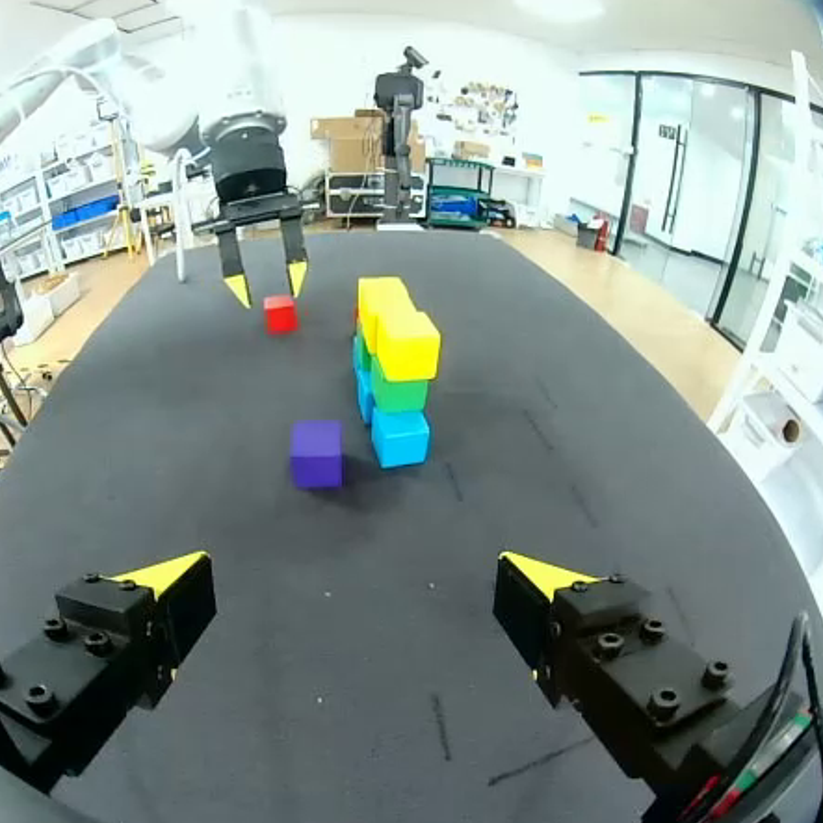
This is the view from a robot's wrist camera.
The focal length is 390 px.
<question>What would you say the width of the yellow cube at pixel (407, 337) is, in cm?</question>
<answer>3.5</answer>
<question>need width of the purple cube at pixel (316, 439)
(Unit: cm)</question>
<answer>3.0</answer>
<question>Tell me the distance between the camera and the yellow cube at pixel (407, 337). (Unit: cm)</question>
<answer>21.3</answer>
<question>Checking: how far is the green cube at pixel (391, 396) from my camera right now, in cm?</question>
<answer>24.0</answer>
